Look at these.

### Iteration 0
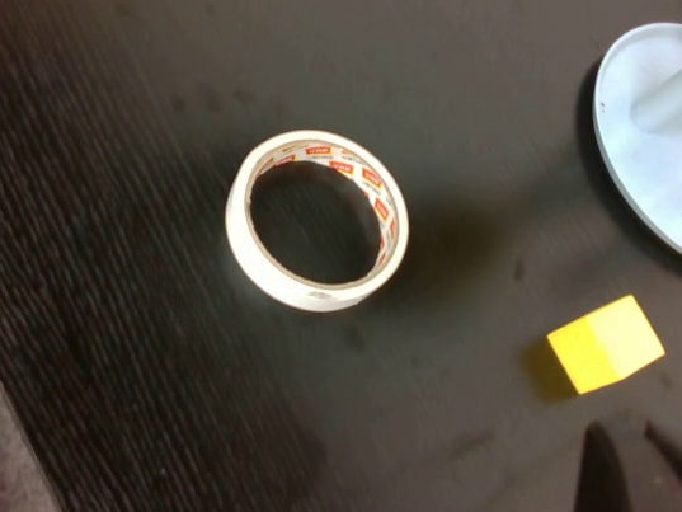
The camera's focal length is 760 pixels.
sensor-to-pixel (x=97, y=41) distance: 36.9cm
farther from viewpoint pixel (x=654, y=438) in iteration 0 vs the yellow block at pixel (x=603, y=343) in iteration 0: the yellow block at pixel (x=603, y=343) in iteration 0
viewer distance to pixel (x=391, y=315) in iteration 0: 37.7cm

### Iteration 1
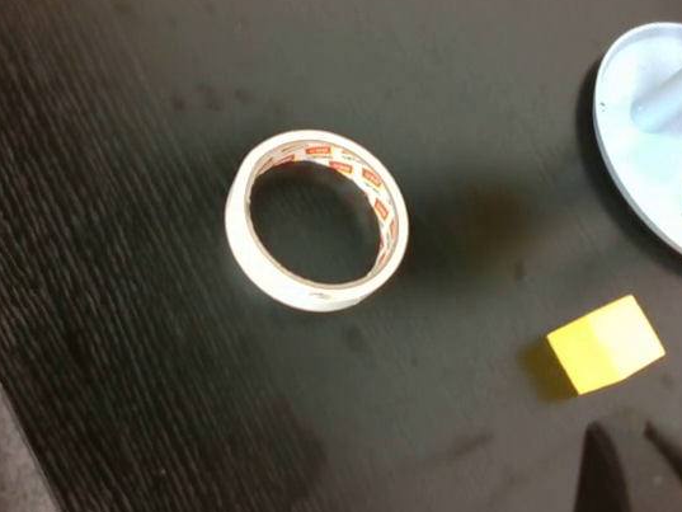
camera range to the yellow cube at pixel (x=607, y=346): 37.5cm

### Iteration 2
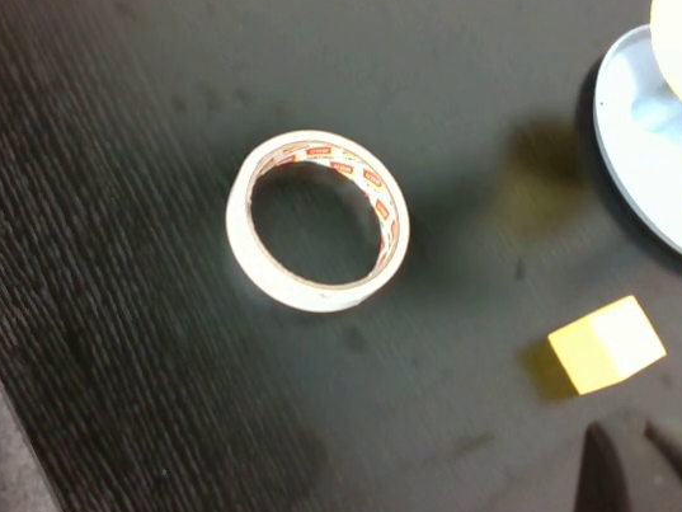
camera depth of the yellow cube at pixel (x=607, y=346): 37.5cm

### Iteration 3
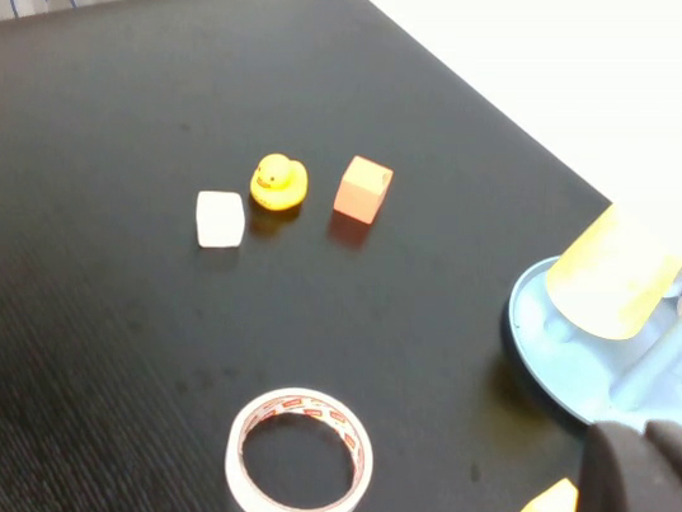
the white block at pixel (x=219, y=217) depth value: 58.7cm
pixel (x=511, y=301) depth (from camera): 59.3cm
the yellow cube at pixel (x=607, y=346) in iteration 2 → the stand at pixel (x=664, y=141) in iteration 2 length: 17.7cm
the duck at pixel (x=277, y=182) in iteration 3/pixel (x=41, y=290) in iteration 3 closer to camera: pixel (x=41, y=290) in iteration 3

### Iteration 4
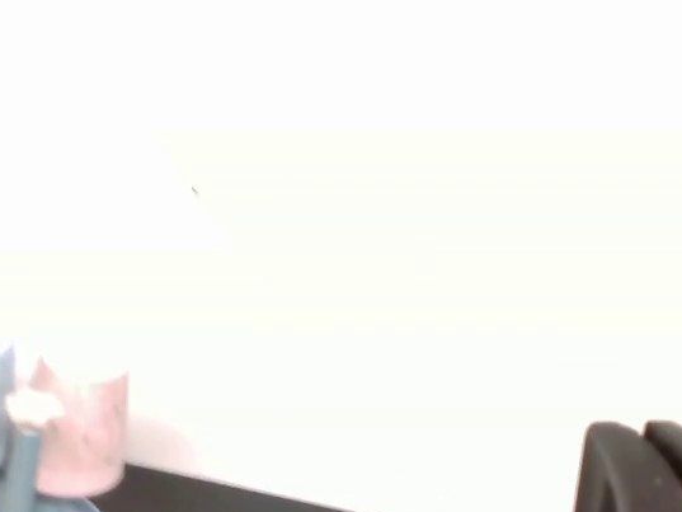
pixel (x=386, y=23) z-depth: 65.5cm
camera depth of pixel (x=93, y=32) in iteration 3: 71.8cm
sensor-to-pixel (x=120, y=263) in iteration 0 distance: 33.5cm
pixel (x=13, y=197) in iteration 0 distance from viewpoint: 32.8cm
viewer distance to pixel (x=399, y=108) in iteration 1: 42.4cm
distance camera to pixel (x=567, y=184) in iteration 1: 45.0cm
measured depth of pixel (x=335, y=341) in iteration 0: 36.1cm
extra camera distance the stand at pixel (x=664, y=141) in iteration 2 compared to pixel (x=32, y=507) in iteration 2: 19.8cm
